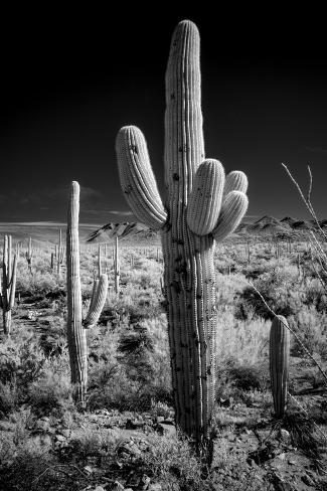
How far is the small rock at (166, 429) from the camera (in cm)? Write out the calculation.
Edges: (158, 429), (176, 430)
Physical span ~ 24.5 cm
Apparent span = sqrt((176 - 158)**2 + (430 - 429)**2) = 18 px
Focal length ~ 340 px
Distance = focal length * physical span / apparent span = 340 * 24.5 / 18 = 462.8 cm
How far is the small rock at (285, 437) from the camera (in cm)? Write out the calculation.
Edges: (284, 429), (285, 444)
Physical span ~ 20.6 cm
Apparent span = sqrt((285 - 284)**2 + (444 - 429)**2) = 15 px
Distance = focal length * physical span / apparent span = 340 * 20.6 / 15 = 466.9 cm
